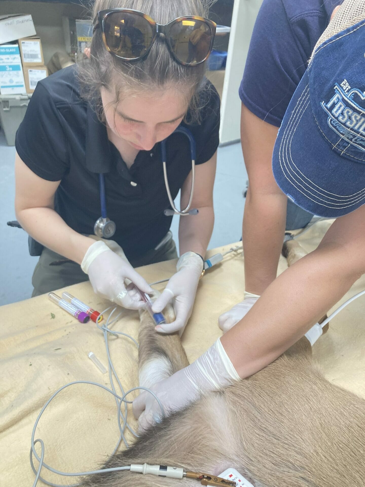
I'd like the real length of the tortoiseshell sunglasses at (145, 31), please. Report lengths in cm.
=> 15.0
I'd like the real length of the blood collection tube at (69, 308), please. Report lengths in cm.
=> 7.6
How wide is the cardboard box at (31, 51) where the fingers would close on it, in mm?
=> 97
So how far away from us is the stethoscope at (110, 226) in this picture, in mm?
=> 872
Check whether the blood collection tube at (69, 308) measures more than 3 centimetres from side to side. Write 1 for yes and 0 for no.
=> 0
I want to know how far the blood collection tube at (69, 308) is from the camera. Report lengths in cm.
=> 84.5
